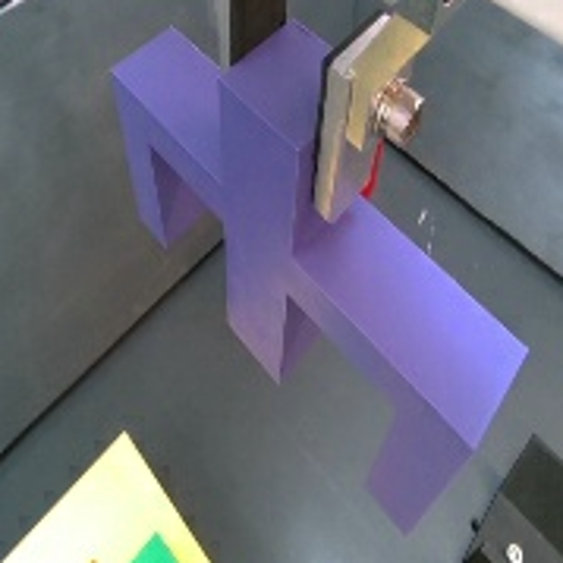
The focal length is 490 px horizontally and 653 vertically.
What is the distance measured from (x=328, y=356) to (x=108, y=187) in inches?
8.28

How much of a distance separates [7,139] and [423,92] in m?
0.395

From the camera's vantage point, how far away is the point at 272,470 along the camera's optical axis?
1.228 ft

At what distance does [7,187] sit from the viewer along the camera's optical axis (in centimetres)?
34.9

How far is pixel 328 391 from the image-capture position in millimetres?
405

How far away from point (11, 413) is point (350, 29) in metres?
0.439

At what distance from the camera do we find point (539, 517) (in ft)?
1.177

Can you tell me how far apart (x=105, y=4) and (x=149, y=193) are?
0.222 metres

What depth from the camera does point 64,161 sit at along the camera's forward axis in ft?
1.219

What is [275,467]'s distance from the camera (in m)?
0.376

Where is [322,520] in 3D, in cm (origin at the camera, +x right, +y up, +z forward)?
(2.9, -12.8, 36.0)

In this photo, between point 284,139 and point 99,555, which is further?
point 99,555

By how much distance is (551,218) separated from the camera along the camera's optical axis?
46.4 centimetres

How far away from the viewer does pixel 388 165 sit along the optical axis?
0.528m

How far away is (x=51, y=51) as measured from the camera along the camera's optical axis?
36.3 centimetres

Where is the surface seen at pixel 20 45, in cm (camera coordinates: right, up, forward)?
(-19.4, 13.2, 35.0)

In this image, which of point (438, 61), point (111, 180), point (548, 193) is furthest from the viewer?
point (438, 61)

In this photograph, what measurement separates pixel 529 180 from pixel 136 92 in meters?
0.405

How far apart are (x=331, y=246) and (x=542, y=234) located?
1.256 feet

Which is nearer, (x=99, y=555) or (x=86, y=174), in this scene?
(x=99, y=555)

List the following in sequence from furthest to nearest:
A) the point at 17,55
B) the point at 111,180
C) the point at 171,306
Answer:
the point at 171,306 → the point at 111,180 → the point at 17,55

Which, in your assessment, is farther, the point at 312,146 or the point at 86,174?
the point at 86,174

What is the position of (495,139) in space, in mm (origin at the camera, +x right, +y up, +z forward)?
(208, 104, 482)
